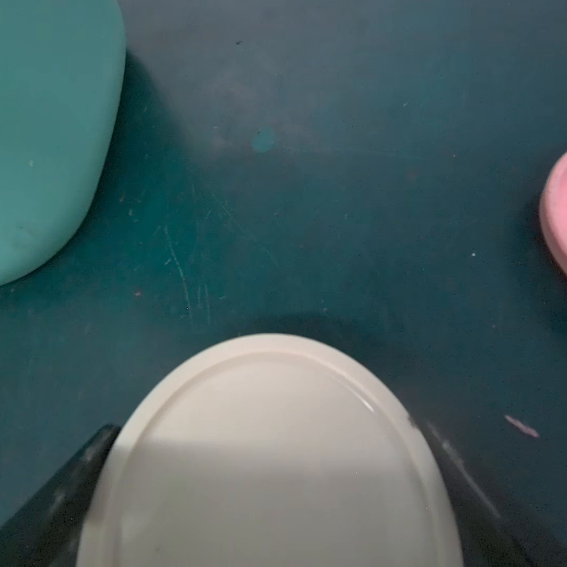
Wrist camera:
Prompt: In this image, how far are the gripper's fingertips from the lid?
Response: About 17mm straight-line.

